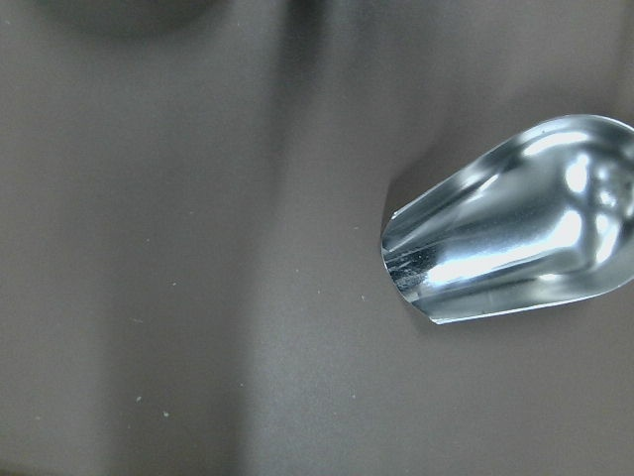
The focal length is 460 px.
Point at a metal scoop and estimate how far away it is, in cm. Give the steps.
Position in the image: (527, 228)
Opposite edges: (499, 145), (528, 308)
Apparent span = sqrt((528 - 499)^2 + (308 - 145)^2) = 166 px
Actual span: about 9.5 cm
Distance = focal length * actual span / apparent span = 460 * 9.5 / 166 = 26.3 cm
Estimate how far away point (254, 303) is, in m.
0.280
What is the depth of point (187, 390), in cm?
28.6
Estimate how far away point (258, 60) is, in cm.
26.3
